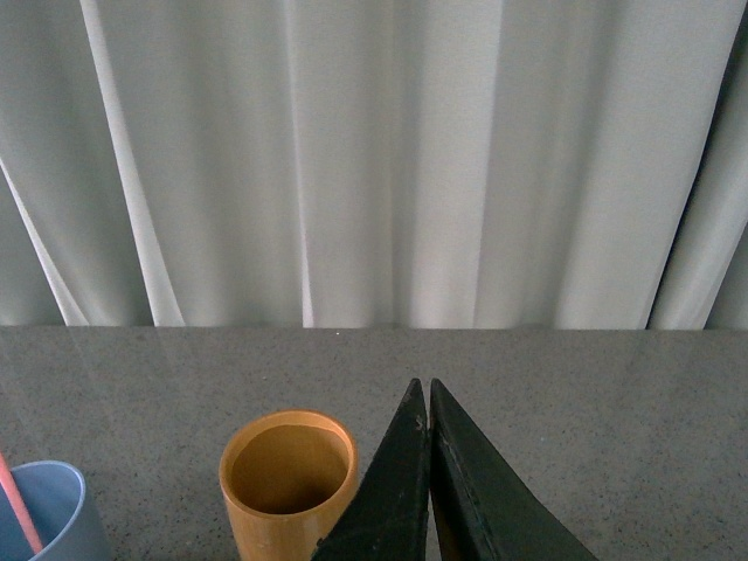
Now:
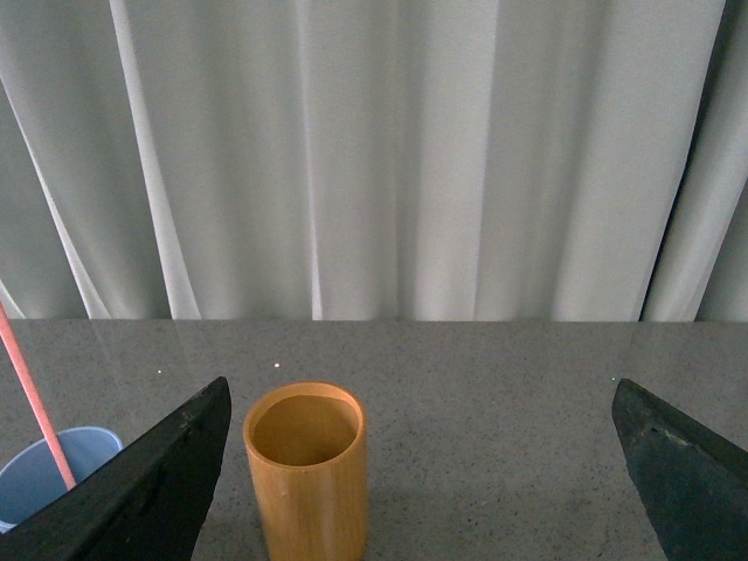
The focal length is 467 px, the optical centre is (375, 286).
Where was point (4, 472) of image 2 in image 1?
out of view
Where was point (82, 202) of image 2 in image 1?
[54, 203]
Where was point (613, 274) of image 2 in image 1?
[619, 280]
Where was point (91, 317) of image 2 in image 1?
[68, 324]
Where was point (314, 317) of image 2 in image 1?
[305, 324]
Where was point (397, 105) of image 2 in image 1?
[393, 101]
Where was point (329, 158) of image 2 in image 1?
[319, 157]
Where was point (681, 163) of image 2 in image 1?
[695, 164]
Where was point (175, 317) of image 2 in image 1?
[158, 324]
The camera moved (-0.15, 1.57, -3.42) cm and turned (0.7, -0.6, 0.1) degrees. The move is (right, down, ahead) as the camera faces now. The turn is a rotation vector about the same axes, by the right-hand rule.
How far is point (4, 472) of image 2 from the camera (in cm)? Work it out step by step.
In image 1: out of view, so can't triangulate
Estimated depth ≈ 30.3 cm
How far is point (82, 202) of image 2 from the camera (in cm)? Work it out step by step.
In image 1: (54, 203)
Lens distortion: small
Corrected for the turn = (54, 203) rotated by (-0.7, 0.6, -0.1) degrees = (62, 210)
Shift in x = 62 − 82 = -20 px
Pixels from centre = 62 − 375 = -313 px
Depth = (focal length × move right − pixels from centre × move ahead) / shift = (467 × (-0.15) − (-313) × (-3.42)) / (-20) = (-70.05 − 1070.46) / (-20) = -1140.51 / (-20) = 57.0 cm
